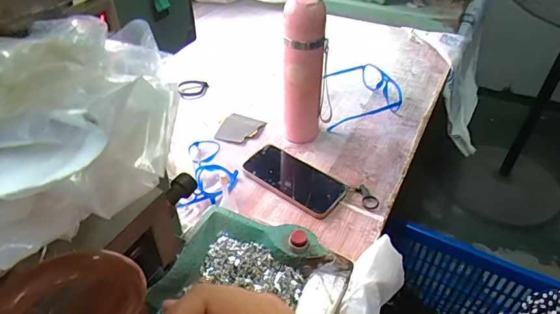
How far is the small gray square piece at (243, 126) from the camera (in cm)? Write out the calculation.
Edges: (214, 138), (266, 123)
True size across the view ≈ 9.7 cm
Apparent size = √((266 - 214)² + (138 - 123)²) = 54 px
Focal length ≈ 390 px
Distance from the camera = focal length · true size / apparent size = 390 · 9.7 / 54 = 70.1 cm
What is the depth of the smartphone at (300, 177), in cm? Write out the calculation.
Edges: (253, 154), (337, 204)
True size across the view ≈ 15.3 cm
Apparent size = √((337 - 253)² + (204 - 154)²) = 98 px
Distance from the camera = focal length · true size / apparent size = 390 · 15.3 / 98 = 60.9 cm
